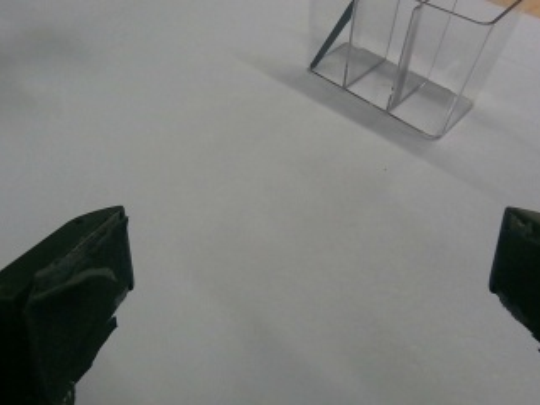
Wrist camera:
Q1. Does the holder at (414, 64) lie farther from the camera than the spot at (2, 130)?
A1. No

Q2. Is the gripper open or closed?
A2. Open

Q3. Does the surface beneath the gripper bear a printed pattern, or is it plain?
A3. The surface is plain, with only soft shadows visible on it.

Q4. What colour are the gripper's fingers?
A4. Black

